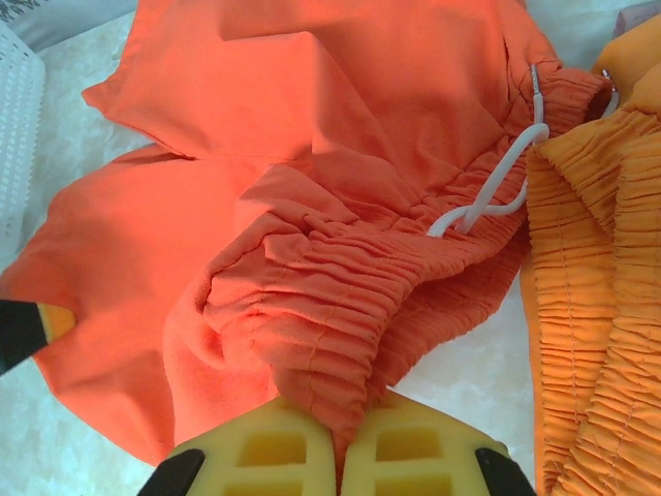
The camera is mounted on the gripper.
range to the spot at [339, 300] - 8.8 centimetres
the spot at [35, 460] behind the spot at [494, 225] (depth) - 19.7 centimetres
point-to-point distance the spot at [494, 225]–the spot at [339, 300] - 13.2 centimetres
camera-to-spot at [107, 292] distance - 37.4 centimetres
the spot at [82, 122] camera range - 48.9 centimetres
